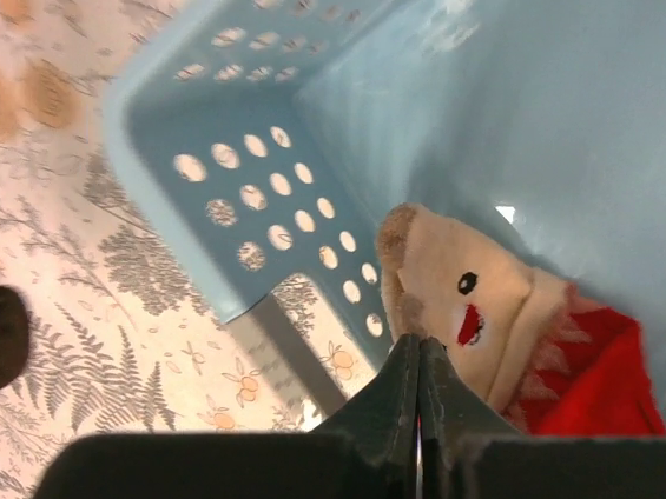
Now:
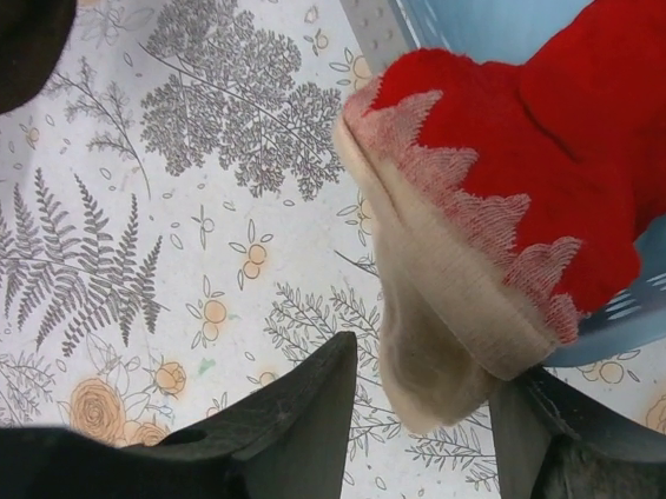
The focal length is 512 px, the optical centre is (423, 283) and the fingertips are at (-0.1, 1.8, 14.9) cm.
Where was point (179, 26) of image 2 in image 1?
[113, 178]
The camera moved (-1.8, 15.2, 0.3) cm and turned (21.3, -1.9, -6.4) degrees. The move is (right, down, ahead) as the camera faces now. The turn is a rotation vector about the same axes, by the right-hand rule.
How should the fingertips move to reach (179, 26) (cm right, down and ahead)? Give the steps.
Match in image 1: (113, 178)
Lens distortion: small
Corrected for the turn = (113, 178) rotated by (-21.3, 1.9, 6.4) degrees = (144, 338)
Parallax in y = 338 - 26 = 312 px
Pixels from centre = 338 - 283 = 55 px
Depth = (focal length · move down - pixels from centre · move ahead) / parallax = (512 · 15.2 - 55 · 0.3) / 312 = (7782.4 - 16.5) / 312 = 7765.9 / 312 = 24.9 cm
Right of the camera ≈ -12.0 cm
Down from the camera ≈ -12.7 cm
From the fingertips = (right, down, depth) - fingertips = (-12.0, -12.7, 24.9) - (-0.1, 1.8, 14.9) = (-11.9, -14.5, 10.0) cm
Between the fingers? no
